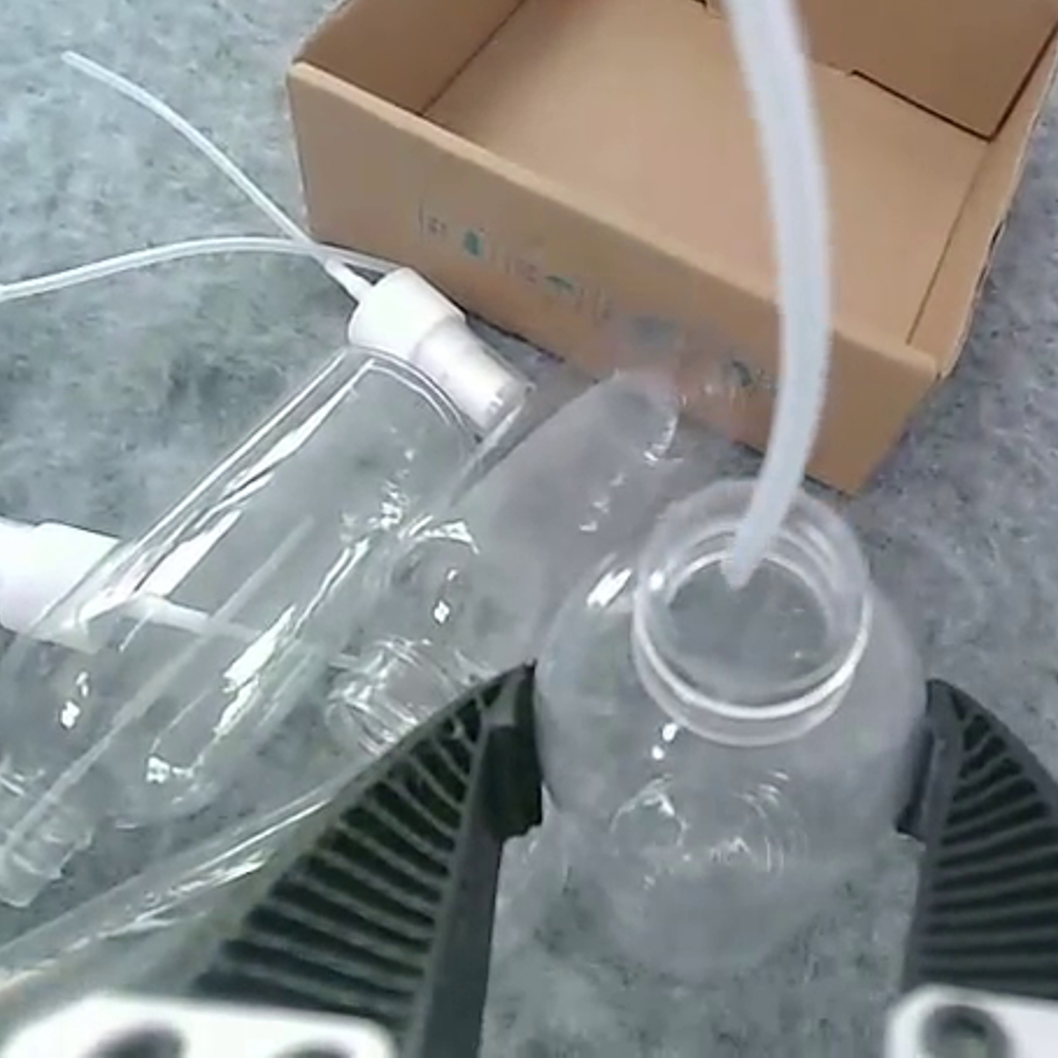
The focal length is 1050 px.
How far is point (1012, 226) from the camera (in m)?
0.301
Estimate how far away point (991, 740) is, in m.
0.113
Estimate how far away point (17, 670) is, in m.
0.197
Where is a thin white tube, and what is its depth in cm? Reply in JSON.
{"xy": [75, 59], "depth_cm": 27.1}
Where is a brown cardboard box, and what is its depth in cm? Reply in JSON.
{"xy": [524, 126], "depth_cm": 28.6}
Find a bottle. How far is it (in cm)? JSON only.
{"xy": [731, 731], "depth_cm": 11.2}
